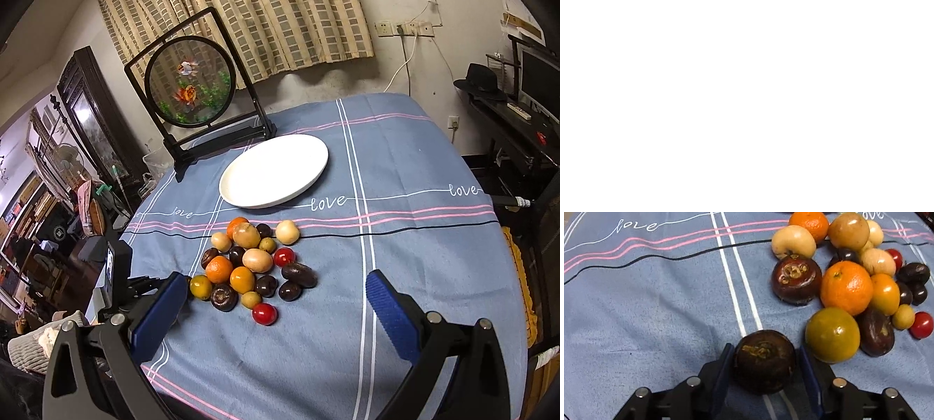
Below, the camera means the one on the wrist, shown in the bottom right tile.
The dark brown round fruit located at (764, 361) is roughly 4cm across.
The camera is separated from the dark brown round fruit located at (764, 361) by 10cm.
